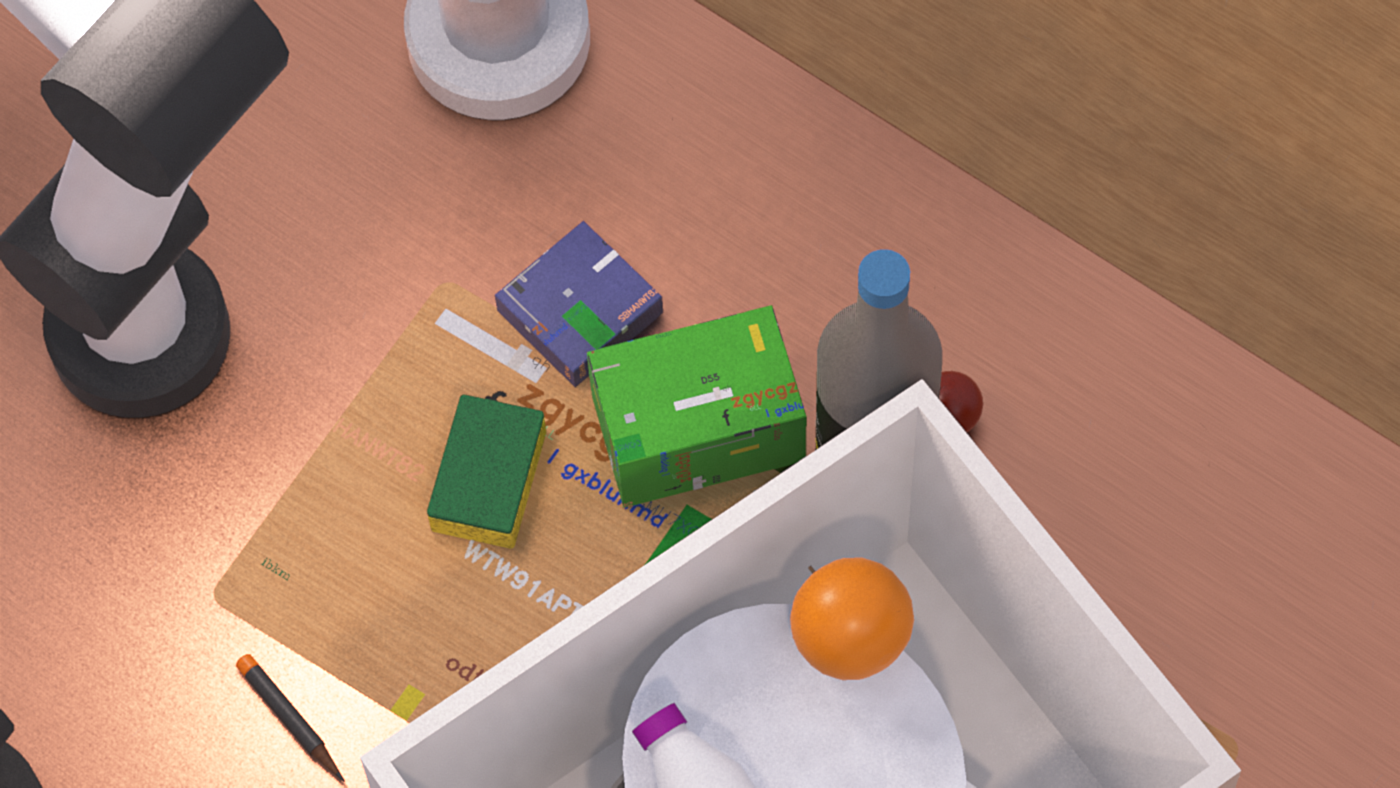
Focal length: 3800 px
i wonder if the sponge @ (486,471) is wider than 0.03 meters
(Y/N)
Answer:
Y.
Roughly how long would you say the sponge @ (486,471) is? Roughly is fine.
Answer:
Roughly 0.1 meters.
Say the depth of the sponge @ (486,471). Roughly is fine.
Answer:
Roughly 2.4 meters.
